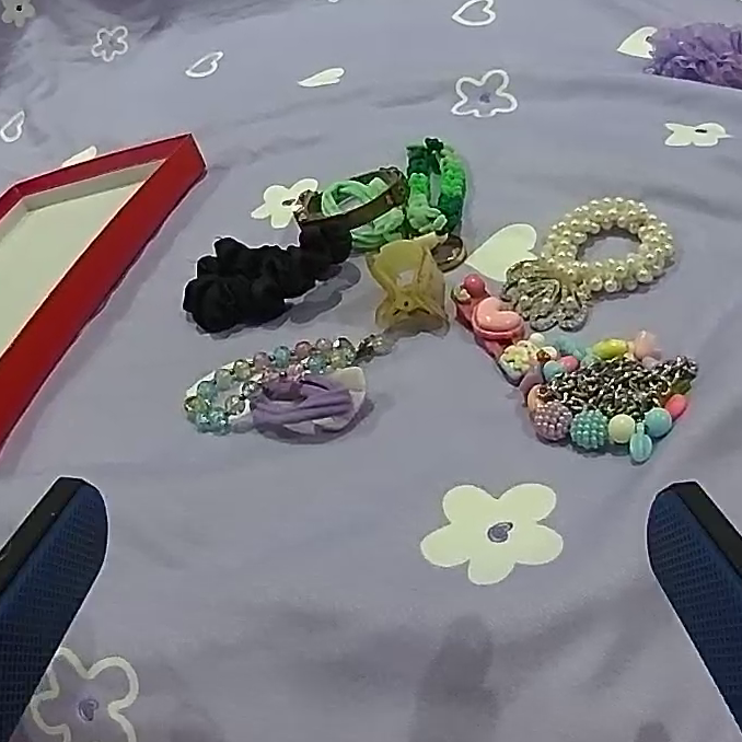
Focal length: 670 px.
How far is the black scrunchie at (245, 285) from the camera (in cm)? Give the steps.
Actual size ~ 8.3 cm
Edges: (184, 292), (344, 260)
Size in pixels = sqrt((344 - 184)**2 + (292 - 260)**2) = 163 px
Distance = focal length * actual size / size in pixels = 670 * 8.3 / 163 = 34.1 cm
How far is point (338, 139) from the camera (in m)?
0.435
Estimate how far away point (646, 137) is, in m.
0.349
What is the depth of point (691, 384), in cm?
21.9
